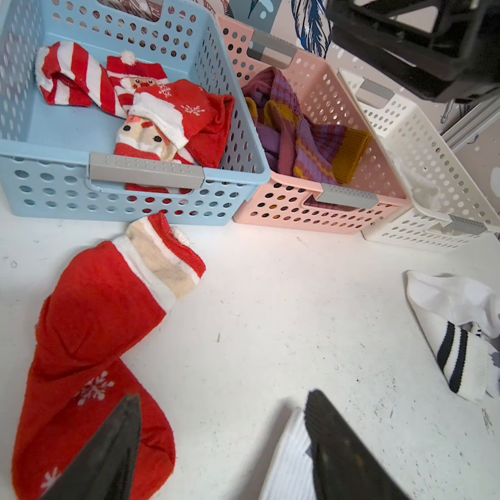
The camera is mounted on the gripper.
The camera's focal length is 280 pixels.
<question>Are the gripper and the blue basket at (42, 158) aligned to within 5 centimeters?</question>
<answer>no</answer>
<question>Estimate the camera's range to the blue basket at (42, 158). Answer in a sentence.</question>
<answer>Seen from the camera, the blue basket at (42, 158) lies at a depth of 16.9 centimeters.</answer>
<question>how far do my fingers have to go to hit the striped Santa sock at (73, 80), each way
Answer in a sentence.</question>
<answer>From the current fingertip position, the striped Santa sock at (73, 80) is reached by moving 15.0 centimeters left, 9.8 centimeters up and 26.5 centimeters forward.</answer>
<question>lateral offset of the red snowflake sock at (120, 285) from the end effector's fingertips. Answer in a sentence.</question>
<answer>The off-center distance of the red snowflake sock at (120, 285) from the gripper centerline is 7.8 centimeters left.</answer>
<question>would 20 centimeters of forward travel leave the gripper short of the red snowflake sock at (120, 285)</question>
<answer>no</answer>
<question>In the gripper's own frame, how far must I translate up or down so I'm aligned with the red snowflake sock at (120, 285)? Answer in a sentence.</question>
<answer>The up/down move of the end effector in its own frame that lines it up with the red snowflake sock at (120, 285) is 3.9 centimeters down.</answer>
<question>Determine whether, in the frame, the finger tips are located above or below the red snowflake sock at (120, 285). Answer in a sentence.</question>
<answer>In the frame, the finger tips are below the red snowflake sock at (120, 285).</answer>
